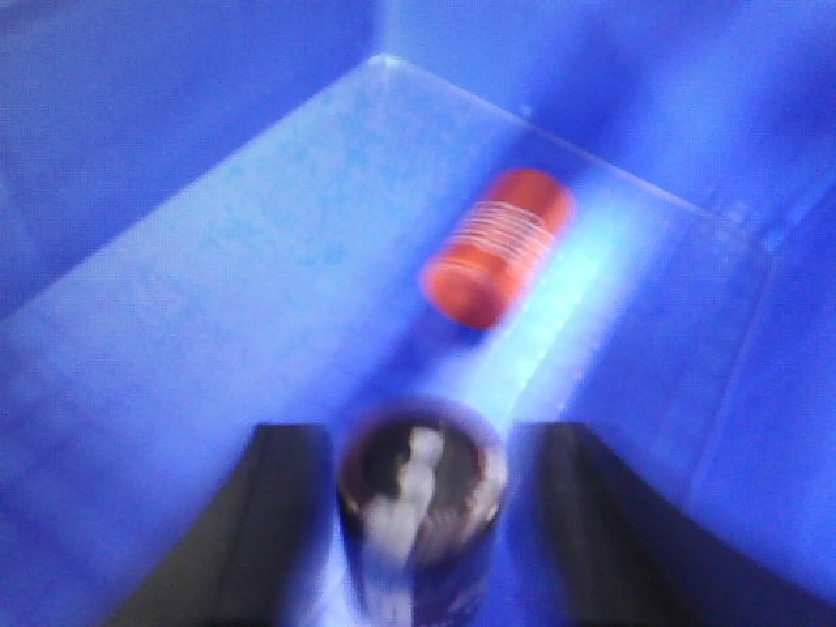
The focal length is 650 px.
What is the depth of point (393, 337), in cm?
33.1
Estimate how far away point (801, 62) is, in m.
0.323
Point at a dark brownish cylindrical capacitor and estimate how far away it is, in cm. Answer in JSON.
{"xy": [422, 504], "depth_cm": 11.3}
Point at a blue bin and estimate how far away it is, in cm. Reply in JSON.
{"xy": [235, 302], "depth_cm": 33.2}
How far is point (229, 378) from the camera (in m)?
0.307
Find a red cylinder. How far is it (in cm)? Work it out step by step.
Location: (498, 244)
Endpoints: (464, 219), (533, 272)
Span in pixels = √((533 − 464)² + (272 − 219)²) = 87 px
True span ≈ 4.5 cm
Distance from the camera = focal length × true span / span in pixels = 650 × 4.5 / 87 = 33.6 cm
